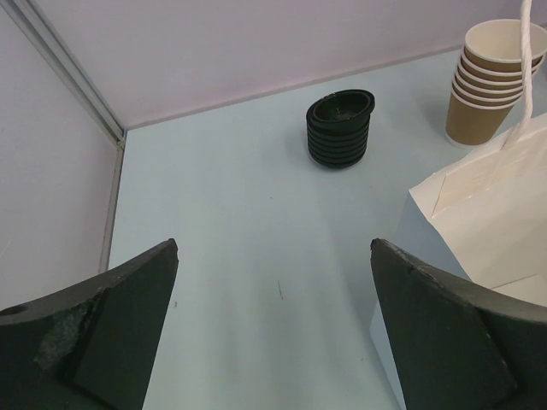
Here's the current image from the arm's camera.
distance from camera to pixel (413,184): 48 centimeters
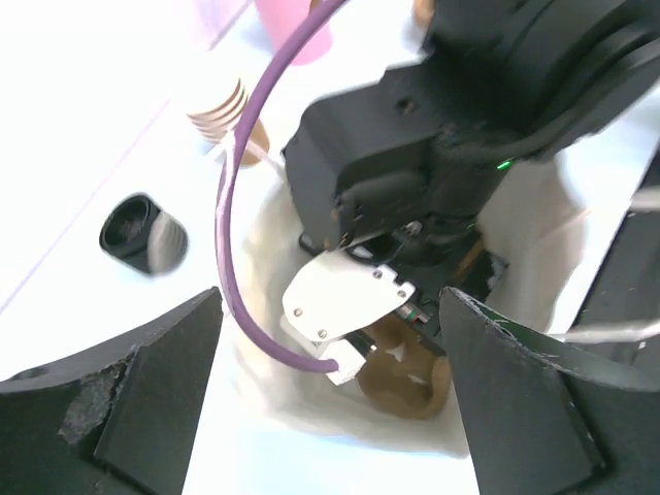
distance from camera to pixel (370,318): 24 centimeters
